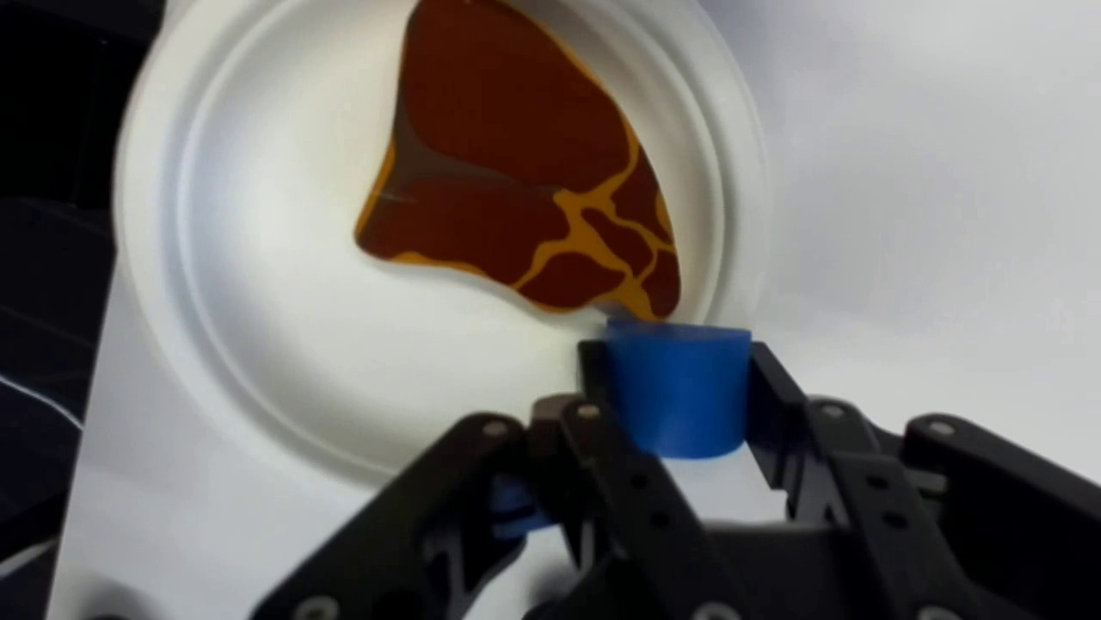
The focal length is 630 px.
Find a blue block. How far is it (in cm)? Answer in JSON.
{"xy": [679, 392], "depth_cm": 14.5}
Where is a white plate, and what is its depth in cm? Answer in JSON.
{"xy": [284, 370], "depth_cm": 17.9}
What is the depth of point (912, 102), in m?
0.154
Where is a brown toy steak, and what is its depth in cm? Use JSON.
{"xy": [516, 164], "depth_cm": 16.3}
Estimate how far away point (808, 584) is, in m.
0.085
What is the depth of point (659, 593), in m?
0.072
